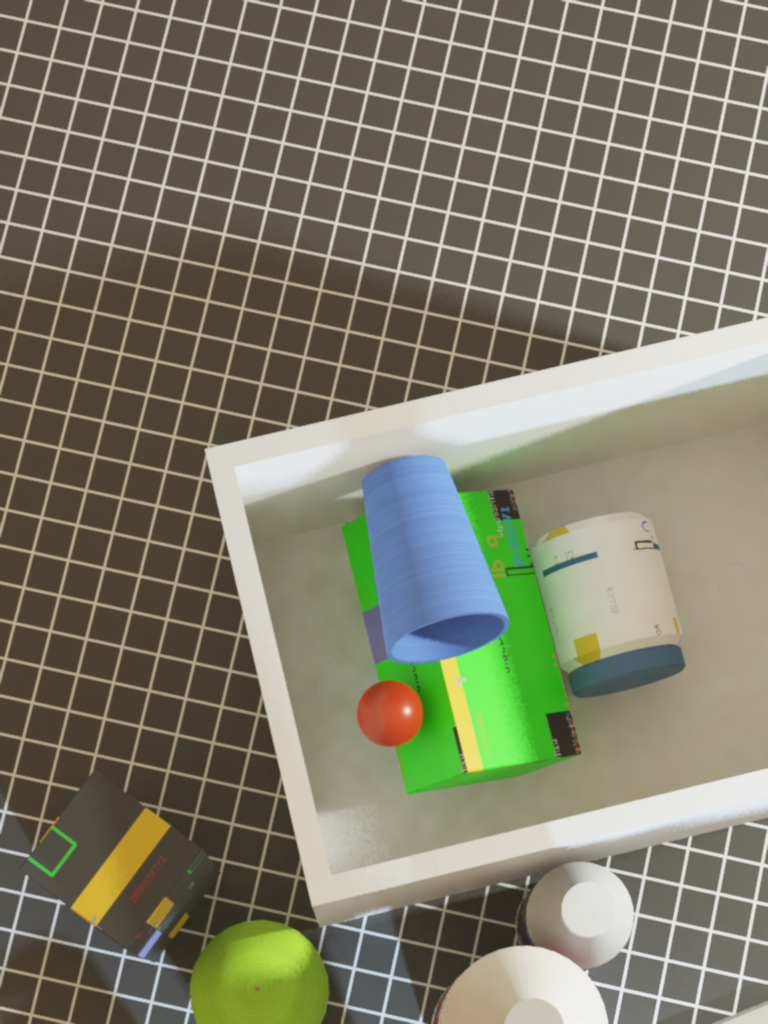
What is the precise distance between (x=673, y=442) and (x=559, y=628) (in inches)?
6.25

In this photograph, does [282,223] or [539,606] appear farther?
[282,223]

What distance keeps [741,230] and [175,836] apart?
1.889 feet

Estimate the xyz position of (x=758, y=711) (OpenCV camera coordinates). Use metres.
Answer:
(0.237, 0.126, 1.591)

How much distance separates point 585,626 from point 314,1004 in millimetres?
279

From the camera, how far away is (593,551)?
1.53m

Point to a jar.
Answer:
(609, 604)

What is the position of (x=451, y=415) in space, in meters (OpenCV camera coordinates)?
(0.038, -0.054, 1.407)

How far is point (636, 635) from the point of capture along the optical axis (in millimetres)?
1522

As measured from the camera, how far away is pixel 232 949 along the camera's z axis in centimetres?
149.2

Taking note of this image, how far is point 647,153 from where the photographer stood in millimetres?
1674

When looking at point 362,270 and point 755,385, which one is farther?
point 362,270

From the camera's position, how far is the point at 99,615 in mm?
1605

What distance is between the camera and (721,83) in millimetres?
1685

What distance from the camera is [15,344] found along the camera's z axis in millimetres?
1643

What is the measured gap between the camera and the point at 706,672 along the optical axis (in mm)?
1596

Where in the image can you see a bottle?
(577, 914)

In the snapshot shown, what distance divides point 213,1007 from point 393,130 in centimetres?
59.0
